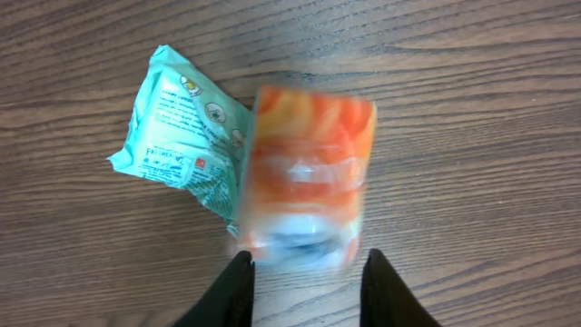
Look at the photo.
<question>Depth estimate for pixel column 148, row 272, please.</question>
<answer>Pixel column 148, row 272 sits about 0.217 m away.</answer>
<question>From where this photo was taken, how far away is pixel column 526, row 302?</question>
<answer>Maybe 0.233 m.</answer>
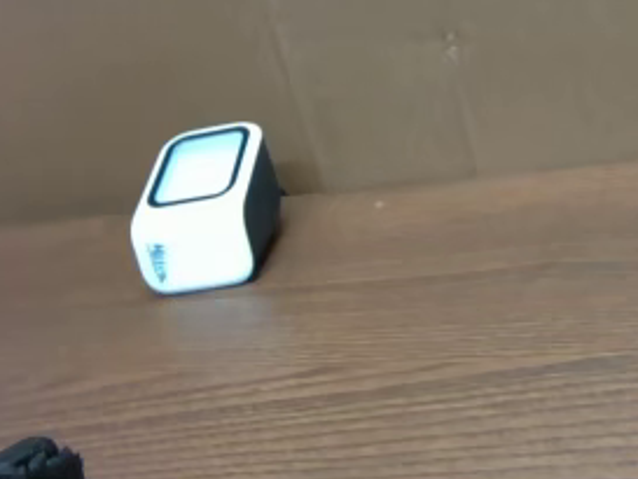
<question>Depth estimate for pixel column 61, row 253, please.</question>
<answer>Pixel column 61, row 253 sits about 0.764 m away.</answer>
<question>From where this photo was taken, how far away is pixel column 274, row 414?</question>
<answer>Maybe 0.438 m.</answer>
